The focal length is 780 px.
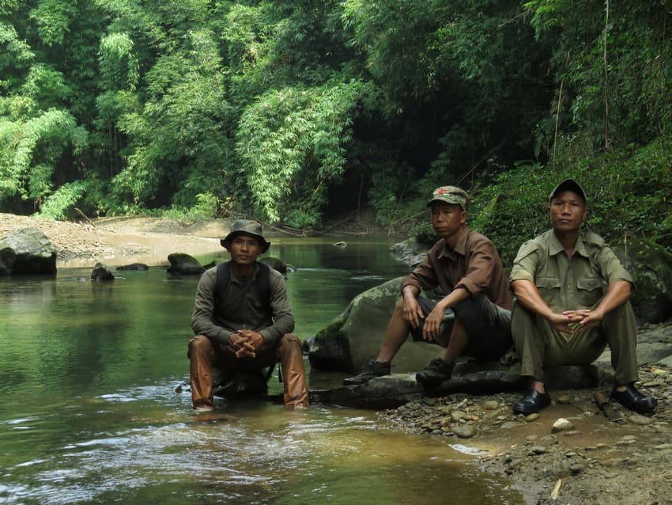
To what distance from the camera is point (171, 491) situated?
3.62 meters

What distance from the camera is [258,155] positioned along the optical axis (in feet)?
98.3

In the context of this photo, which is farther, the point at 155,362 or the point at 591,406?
the point at 155,362

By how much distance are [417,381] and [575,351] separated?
1047 millimetres

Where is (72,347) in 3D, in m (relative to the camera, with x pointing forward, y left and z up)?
(7.90, 2.68, -0.97)

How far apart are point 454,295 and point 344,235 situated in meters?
26.1

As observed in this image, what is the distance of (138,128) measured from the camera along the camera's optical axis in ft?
117

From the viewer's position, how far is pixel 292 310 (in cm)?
1028

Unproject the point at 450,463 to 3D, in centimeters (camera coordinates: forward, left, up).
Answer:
(396, -58, -107)

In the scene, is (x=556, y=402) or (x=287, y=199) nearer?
(x=556, y=402)

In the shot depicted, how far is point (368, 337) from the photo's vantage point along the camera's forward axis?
6.63 metres

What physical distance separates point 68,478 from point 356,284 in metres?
9.62

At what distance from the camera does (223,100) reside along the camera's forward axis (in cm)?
3453

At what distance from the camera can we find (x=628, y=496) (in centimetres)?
320

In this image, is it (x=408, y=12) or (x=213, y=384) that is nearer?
(x=213, y=384)

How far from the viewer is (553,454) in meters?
3.82

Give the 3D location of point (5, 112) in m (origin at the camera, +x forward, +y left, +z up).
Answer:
(35.53, 15.09, 6.42)

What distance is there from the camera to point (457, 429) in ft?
14.7

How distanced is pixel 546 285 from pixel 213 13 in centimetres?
3620

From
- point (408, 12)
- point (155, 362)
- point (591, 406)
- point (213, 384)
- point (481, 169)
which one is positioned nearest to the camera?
point (591, 406)

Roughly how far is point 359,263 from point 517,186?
6.55 meters

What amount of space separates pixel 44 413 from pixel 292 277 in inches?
373

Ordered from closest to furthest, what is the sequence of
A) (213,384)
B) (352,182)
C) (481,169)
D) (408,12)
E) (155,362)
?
1. (213,384)
2. (155,362)
3. (408,12)
4. (481,169)
5. (352,182)
